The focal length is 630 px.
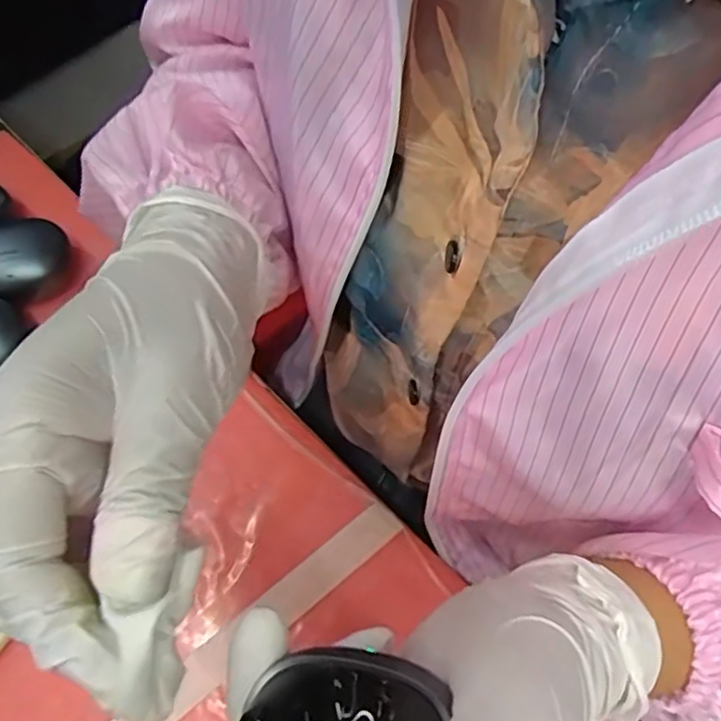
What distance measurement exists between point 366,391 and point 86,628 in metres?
0.17

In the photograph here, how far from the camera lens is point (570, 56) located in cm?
15.5

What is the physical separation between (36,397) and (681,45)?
0.17 meters

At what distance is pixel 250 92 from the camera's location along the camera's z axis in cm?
27.9

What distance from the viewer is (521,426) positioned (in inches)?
8.00

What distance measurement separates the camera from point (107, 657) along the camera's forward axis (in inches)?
5.74

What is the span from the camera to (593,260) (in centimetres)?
13.3

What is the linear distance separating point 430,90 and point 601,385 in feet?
0.34

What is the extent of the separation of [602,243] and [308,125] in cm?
12.8

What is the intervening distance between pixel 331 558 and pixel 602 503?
0.15m

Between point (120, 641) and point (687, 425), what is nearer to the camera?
point (120, 641)

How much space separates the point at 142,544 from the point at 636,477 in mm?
145

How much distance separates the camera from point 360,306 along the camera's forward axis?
0.846 feet

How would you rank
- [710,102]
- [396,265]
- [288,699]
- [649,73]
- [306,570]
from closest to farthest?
[710,102] → [649,73] → [288,699] → [396,265] → [306,570]

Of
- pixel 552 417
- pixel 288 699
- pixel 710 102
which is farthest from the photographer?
pixel 552 417

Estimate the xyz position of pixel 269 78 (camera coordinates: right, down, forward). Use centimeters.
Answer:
(-3.5, -11.3, 25.9)

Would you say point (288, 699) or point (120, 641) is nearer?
point (120, 641)

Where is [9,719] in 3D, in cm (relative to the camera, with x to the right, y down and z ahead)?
(-15.3, 15.9, 28.4)

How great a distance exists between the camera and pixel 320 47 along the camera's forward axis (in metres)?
0.21

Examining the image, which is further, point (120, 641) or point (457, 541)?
point (457, 541)

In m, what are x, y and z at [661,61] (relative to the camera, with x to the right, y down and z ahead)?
(0.069, -0.068, 0.140)

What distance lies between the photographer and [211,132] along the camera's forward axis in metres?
0.26

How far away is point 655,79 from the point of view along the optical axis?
5.58 inches
